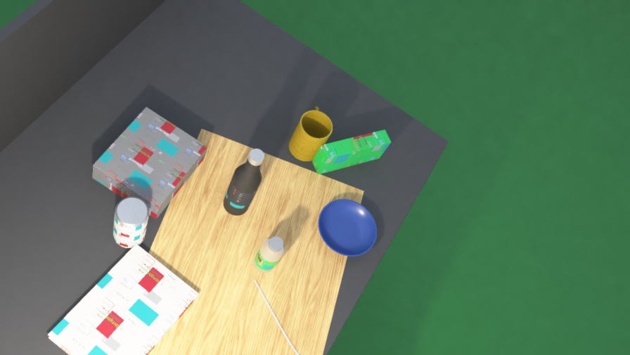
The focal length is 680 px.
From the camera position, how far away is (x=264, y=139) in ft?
5.43

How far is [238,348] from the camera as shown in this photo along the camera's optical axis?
140.5cm

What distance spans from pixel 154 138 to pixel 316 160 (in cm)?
38.8

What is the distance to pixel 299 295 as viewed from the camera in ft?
4.91

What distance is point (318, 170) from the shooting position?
64.67 inches

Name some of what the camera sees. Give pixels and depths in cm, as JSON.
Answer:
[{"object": "box", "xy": [351, 151], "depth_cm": 161.0}, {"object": "can", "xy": [130, 222], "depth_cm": 133.5}, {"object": "mug", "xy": [315, 128], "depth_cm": 166.4}]

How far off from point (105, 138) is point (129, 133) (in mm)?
82

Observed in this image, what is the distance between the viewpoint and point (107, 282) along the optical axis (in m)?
1.37

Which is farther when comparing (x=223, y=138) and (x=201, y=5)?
(x=201, y=5)

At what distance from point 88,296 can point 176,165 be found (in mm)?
332

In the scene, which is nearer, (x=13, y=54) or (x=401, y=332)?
(x=13, y=54)

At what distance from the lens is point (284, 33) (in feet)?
6.00

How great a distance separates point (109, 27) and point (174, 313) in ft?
2.21

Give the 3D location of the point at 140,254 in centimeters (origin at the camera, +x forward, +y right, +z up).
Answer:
(141.2, -36.4, -16.0)

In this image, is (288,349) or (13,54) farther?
(288,349)

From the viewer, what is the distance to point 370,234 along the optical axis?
1601 mm

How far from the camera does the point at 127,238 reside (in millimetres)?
1386

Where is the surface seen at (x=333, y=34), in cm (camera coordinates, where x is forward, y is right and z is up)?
(279.3, 7.7, 59.0)
